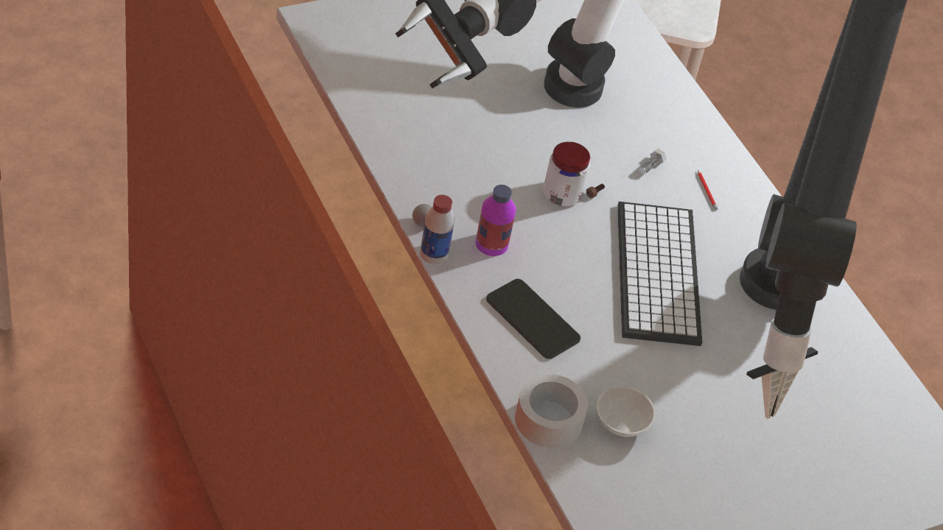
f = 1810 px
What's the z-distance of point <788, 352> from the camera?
Roughly 8.2 ft.
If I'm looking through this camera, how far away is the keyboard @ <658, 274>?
9.9 ft or so.
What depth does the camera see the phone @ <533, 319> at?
The camera is 9.6 ft from the phone @ <533, 319>.
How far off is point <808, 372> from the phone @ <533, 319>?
Around 1.5 ft.
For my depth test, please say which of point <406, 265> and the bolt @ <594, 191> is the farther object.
Point <406, 265> is further away.
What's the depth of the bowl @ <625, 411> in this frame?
9.2 ft from the camera.
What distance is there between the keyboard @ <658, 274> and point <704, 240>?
The distance is about 0.5 ft.
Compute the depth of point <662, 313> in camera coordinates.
9.7 ft.
